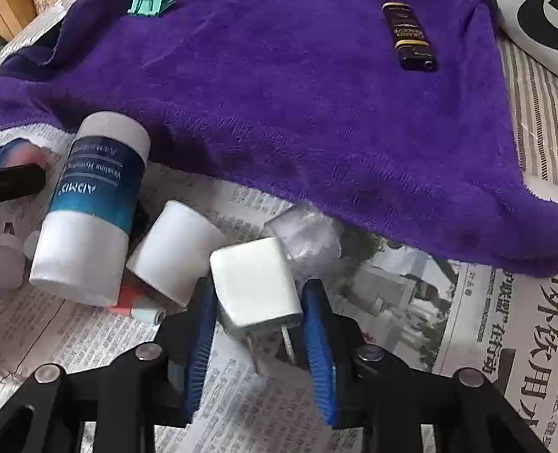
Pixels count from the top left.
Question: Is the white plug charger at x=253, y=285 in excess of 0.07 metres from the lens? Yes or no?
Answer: Yes.

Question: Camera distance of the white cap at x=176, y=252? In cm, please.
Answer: 11.7 centimetres.

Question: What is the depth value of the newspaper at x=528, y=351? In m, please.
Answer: 0.108 metres.

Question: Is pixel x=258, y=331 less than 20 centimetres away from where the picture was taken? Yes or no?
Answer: Yes.

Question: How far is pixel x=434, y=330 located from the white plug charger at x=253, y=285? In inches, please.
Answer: 2.9 inches.

